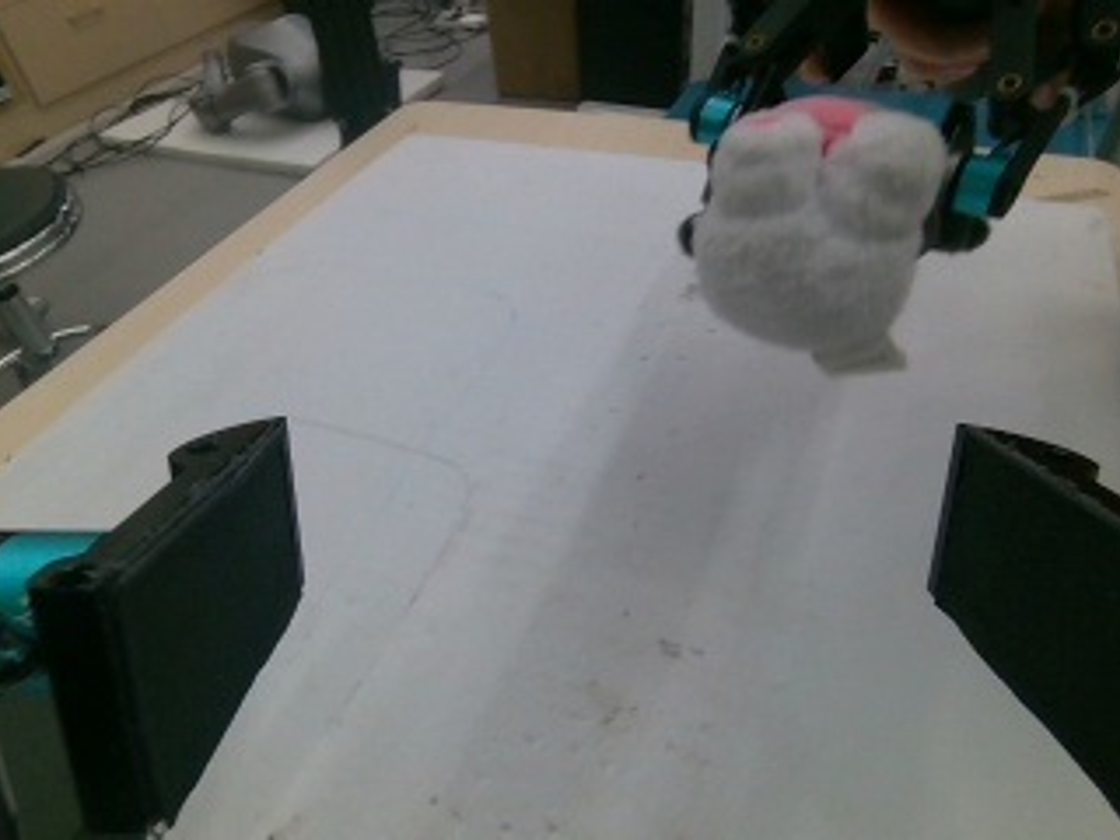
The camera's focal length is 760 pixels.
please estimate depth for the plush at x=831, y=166 about 0.159 metres
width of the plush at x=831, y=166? about 0.046 metres
